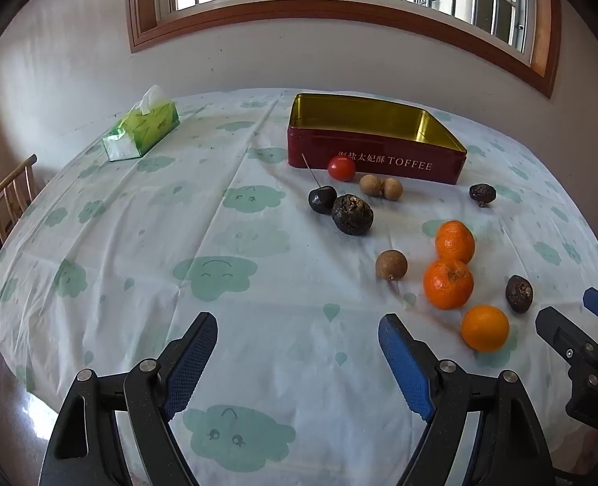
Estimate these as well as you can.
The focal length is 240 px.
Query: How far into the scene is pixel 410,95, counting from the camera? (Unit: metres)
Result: 0.602 metres
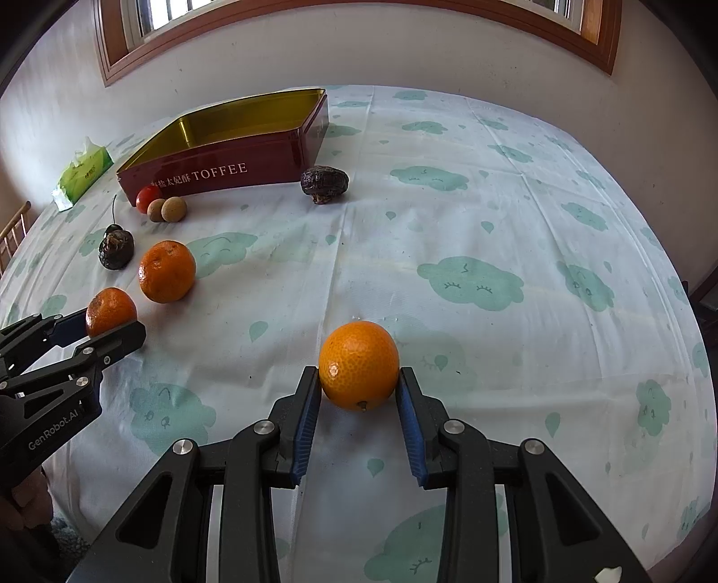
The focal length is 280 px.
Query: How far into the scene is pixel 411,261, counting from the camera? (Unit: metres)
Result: 0.174 metres
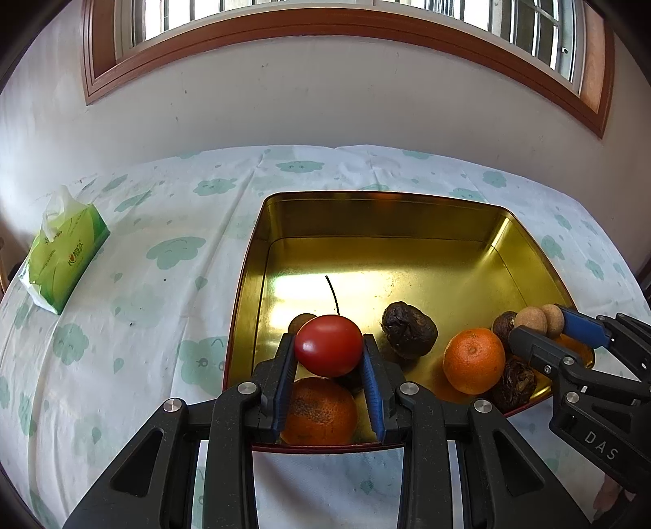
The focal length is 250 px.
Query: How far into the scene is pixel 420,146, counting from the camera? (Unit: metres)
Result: 0.489 metres
